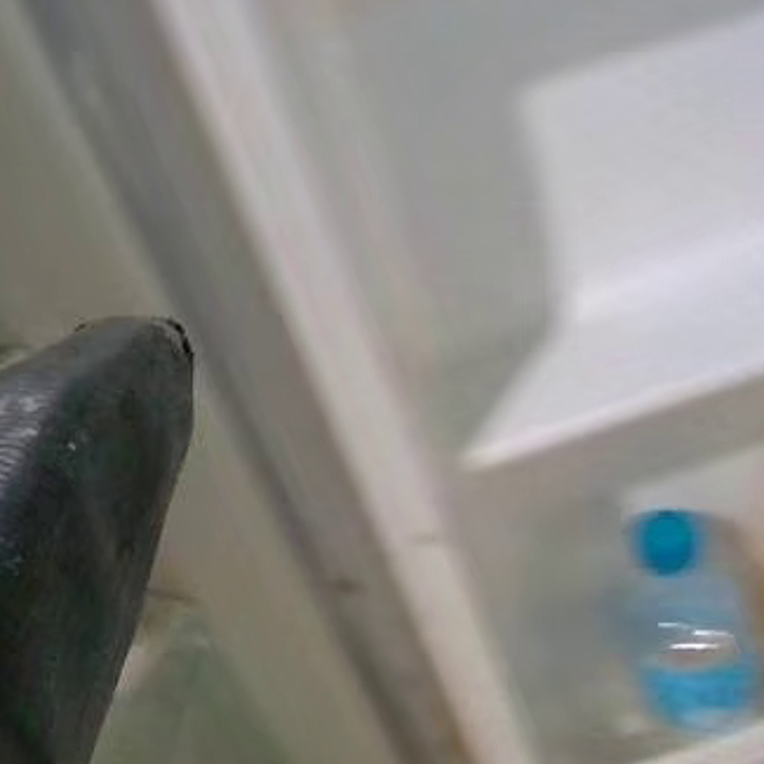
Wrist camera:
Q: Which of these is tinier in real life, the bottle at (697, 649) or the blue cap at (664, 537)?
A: blue cap
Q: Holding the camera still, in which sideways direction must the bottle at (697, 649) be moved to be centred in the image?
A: left
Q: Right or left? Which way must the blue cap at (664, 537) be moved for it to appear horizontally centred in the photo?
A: left
